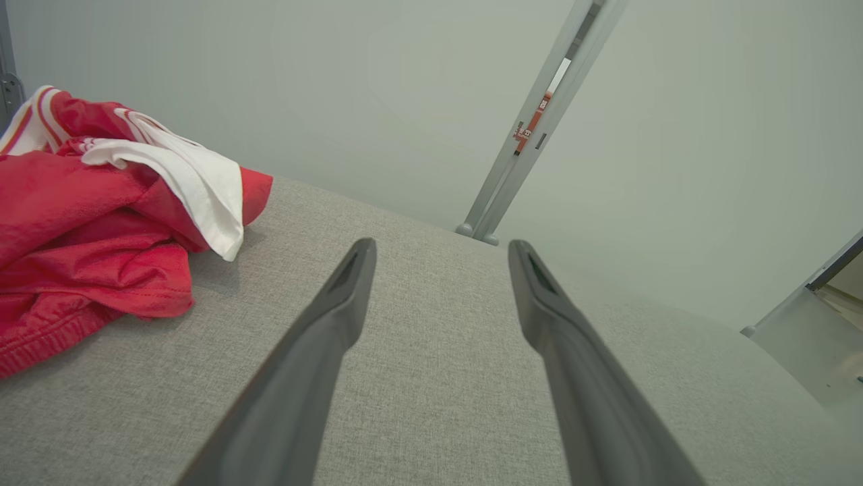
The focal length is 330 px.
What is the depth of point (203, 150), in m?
0.24
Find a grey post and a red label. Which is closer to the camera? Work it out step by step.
Grey post: at (508, 186), depth ≈ 73.6 cm
Red label: at (534, 121), depth ≈ 66.5 cm
Depths: 66.5 < 73.6
Answer: red label
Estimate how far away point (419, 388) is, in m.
0.24
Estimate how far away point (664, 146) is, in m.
0.68
